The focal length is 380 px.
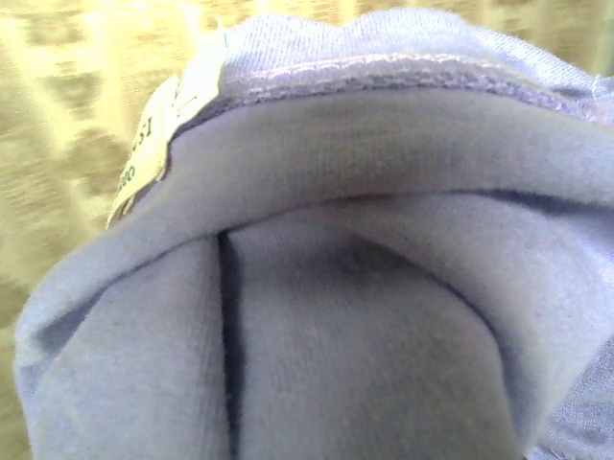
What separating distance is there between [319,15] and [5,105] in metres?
0.287

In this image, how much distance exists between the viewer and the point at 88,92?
0.328m

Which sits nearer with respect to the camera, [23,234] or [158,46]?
[158,46]

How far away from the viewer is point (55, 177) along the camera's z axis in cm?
35.4

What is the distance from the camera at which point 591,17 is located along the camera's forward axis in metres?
0.395

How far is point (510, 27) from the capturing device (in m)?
0.381

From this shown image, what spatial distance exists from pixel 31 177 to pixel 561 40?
1.833 feet

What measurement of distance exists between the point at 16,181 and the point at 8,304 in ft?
0.478

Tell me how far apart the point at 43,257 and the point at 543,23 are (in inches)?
22.68

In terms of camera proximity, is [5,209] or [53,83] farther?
[5,209]

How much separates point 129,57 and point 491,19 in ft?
1.147

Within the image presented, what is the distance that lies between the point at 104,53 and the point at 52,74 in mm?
47

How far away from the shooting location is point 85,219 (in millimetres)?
379

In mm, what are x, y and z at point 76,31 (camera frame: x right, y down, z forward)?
(-194, -165, 307)

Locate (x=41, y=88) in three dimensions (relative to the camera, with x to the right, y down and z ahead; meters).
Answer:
(-0.231, -0.122, 0.319)

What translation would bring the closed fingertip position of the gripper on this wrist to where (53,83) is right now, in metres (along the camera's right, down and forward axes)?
(-0.223, -0.162, 0.226)

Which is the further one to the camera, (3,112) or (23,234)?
(23,234)

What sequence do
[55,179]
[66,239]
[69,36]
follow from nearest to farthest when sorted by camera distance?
1. [69,36]
2. [55,179]
3. [66,239]

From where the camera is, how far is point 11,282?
39.0 cm

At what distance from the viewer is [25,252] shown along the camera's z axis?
380mm

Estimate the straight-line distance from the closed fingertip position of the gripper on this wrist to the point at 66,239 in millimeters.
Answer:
385

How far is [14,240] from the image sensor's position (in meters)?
0.372

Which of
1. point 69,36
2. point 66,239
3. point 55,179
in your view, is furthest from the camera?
point 66,239

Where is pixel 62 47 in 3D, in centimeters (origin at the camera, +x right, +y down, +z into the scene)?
(-20.7, -15.3, 30.9)

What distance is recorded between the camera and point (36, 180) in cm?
35.2
